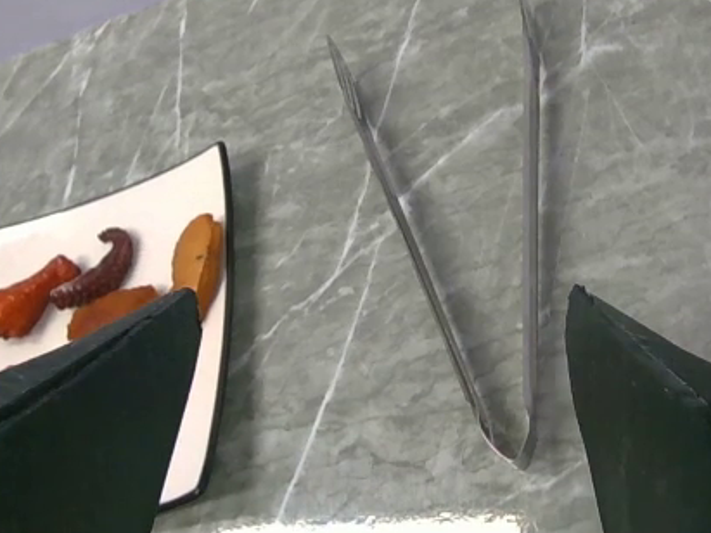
Question: Can you tell how far the surface at (x=239, y=9) is from the camera? Report lengths in centimeters. Format: JSON
Answer: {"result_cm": 53.2}

Question: Guess how far the surface at (x=348, y=127) is from the lens. Report lengths in centimeters. Format: JSON
Answer: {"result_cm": 42.2}

Question: Between the surface at (x=92, y=106) and the surface at (x=556, y=324), which is at greater depth? Format: JSON
Answer: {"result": "surface at (x=92, y=106)"}

